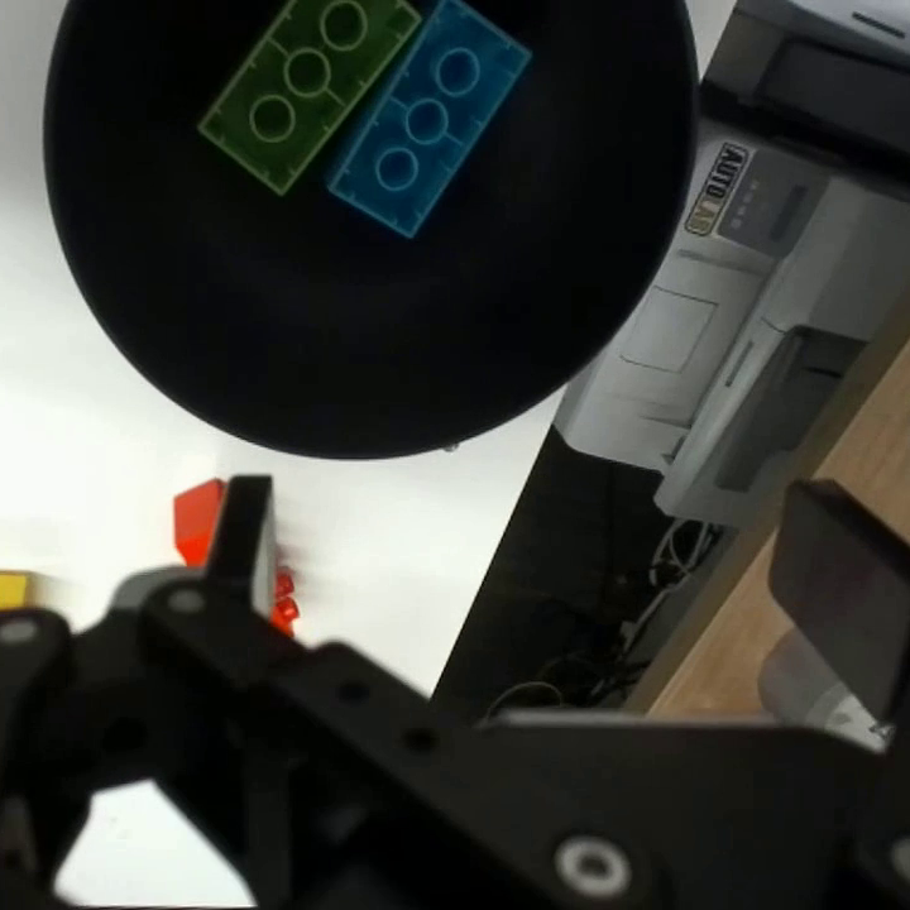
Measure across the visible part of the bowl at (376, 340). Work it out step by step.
Actual size ~ 16.8 cm
Opposite edges: (56, 229), (675, 229)
Size in pixels = 675 - 56 = 619 px
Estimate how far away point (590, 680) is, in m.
1.702
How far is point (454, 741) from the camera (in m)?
0.084
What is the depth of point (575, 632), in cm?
162.9
